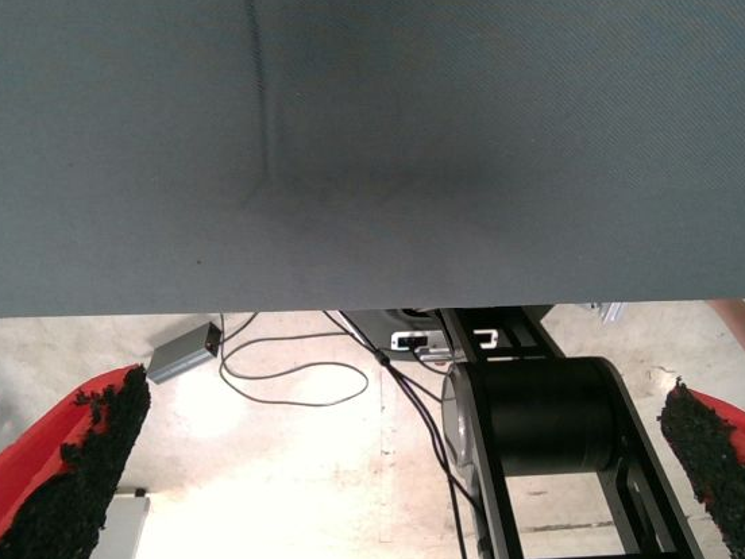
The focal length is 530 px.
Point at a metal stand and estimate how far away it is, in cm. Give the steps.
Position in the image: (529, 409)
Edge pixels: (466, 481), (643, 430)
Size in pixels = sqrt((643 - 466)^2 + (481 - 430)^2) = 184 px
Real size ≈ 17.7 cm
Distance from the camera = focal length * real size / size in pixels = 530 * 17.7 / 184 = 51.0 cm
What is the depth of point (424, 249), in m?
0.23
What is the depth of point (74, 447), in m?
0.07
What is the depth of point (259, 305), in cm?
24.3
